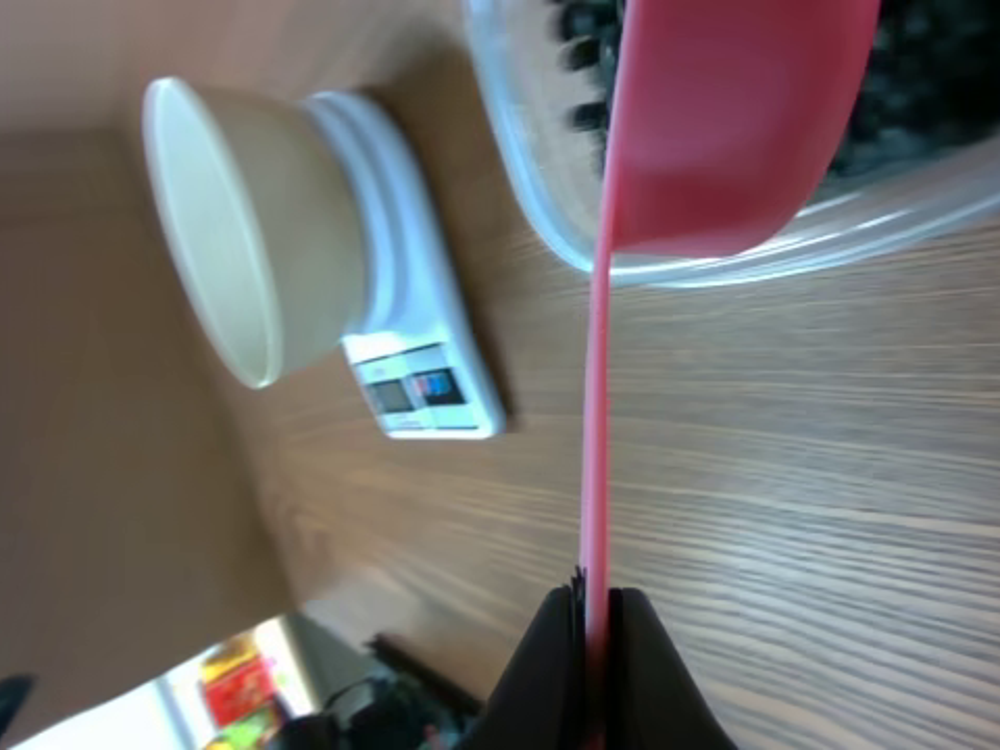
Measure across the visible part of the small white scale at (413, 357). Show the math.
Actual span ~ 21.3 cm
Edges: (324, 94), (443, 439)
Apparent span = sqrt((443 - 324)**2 + (439 - 94)**2) = 365 px
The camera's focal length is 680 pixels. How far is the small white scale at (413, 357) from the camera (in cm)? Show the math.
Distance from the camera = focal length * actual span / apparent span = 680 * 21.3 / 365 = 39.7 cm
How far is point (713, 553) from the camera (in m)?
0.303
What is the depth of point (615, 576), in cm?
36.9
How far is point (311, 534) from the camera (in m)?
0.870
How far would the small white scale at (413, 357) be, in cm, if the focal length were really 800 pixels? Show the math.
Distance from the camera = focal length * actual span / apparent span = 800 * 21.3 / 365 = 46.7 cm
